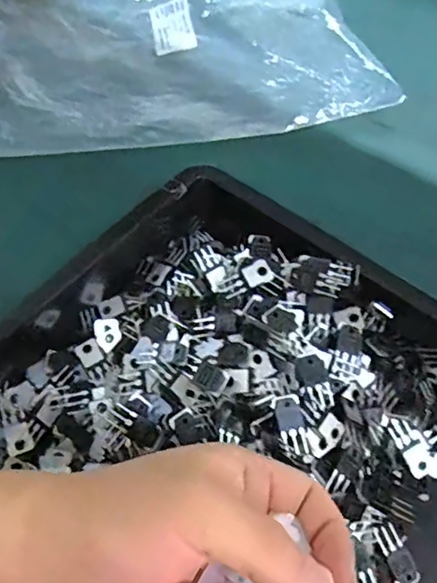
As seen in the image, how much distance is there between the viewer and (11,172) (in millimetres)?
510

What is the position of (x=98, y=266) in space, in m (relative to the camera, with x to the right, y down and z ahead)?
(-0.086, -0.018, 0.382)

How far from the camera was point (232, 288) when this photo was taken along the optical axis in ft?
1.15

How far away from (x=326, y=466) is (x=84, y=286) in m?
0.20

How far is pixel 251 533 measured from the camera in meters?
0.19

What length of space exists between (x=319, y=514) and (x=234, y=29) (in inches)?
21.22

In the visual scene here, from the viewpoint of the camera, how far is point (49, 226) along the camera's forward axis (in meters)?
0.55

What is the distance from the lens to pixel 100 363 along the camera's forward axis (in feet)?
1.18

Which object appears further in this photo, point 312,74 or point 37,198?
point 312,74

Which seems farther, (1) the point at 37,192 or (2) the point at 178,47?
(2) the point at 178,47

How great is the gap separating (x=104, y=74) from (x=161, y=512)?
517 millimetres

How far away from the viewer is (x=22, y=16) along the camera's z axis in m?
0.63

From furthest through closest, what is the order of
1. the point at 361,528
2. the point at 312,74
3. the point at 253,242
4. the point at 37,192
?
the point at 312,74 → the point at 37,192 → the point at 253,242 → the point at 361,528

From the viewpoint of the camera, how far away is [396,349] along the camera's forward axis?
1.174ft

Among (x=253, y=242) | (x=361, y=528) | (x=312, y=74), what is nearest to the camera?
(x=361, y=528)

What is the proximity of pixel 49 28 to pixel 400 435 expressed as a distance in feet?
1.87

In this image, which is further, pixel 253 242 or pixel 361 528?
pixel 253 242

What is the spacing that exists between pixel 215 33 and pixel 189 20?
3.4 cm

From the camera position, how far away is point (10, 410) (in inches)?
13.09

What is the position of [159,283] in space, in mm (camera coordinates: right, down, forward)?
(-42, -5, 376)

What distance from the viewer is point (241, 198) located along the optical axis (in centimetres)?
42.4

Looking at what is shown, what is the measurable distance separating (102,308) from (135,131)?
233 mm

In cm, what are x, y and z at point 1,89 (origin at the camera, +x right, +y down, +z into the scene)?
(-22.4, -20.8, 54.3)
